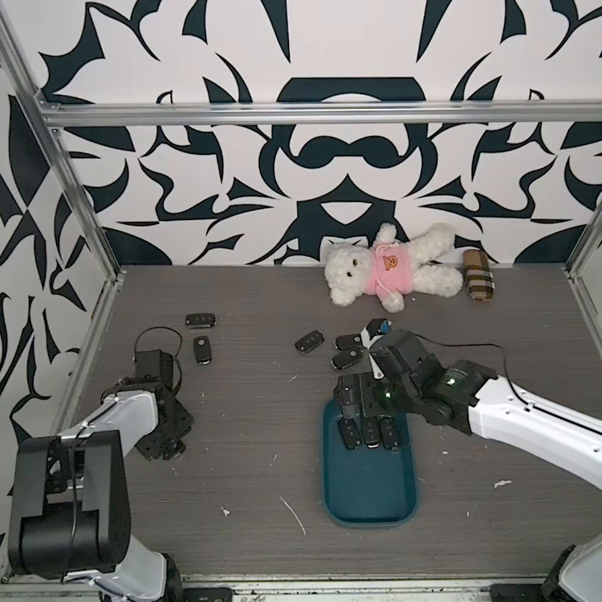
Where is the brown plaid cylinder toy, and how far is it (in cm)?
(480, 280), 115.6 cm
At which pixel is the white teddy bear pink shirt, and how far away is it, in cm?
(389, 269), 111.7 cm
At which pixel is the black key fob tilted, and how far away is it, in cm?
(308, 342), 106.3 cm
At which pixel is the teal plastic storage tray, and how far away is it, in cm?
(375, 488), 87.5 cm
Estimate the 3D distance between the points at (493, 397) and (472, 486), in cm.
39.9
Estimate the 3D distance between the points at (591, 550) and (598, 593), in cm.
6.4
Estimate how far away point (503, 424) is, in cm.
53.9
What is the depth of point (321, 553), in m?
0.81
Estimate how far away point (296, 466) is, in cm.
90.2
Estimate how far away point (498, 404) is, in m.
0.55
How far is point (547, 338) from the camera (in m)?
1.12
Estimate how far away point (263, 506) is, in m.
0.86
